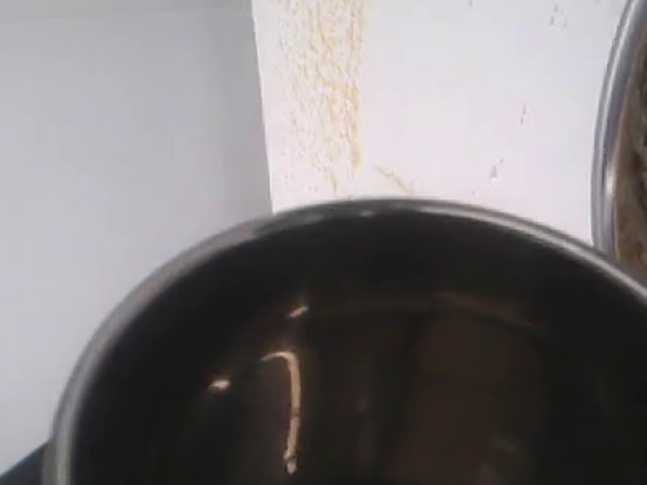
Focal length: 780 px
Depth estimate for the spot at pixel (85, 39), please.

92.4 centimetres

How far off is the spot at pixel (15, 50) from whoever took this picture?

89.9 centimetres

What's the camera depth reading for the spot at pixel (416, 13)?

35.2 centimetres

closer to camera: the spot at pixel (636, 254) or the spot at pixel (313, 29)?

the spot at pixel (636, 254)

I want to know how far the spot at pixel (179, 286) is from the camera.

9.8 centimetres

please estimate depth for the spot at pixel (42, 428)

103.5 centimetres

